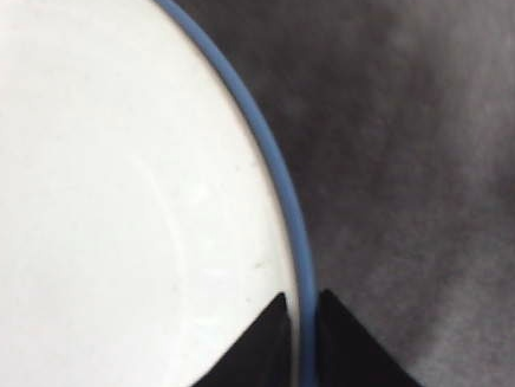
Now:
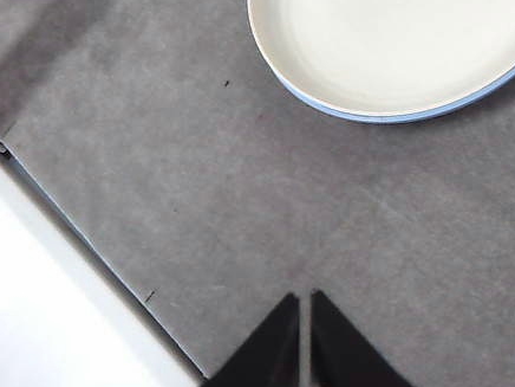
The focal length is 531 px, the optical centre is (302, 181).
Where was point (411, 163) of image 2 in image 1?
out of view
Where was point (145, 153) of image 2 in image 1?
out of view
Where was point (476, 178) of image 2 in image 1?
out of view
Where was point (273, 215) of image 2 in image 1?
out of view
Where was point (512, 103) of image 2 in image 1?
out of view
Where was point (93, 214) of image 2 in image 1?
out of view
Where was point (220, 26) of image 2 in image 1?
out of view
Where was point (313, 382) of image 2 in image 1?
on the gripper
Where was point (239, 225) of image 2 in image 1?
out of view
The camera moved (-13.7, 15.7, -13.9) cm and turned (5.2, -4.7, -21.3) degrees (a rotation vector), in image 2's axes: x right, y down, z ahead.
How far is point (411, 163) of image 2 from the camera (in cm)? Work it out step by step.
Match in image 1: out of view, so can't triangulate
Depth by eye ≈ 31.7 cm
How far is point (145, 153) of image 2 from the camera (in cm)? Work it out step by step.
Match in image 1: out of view, so can't triangulate
Depth by eye ≈ 39.5 cm
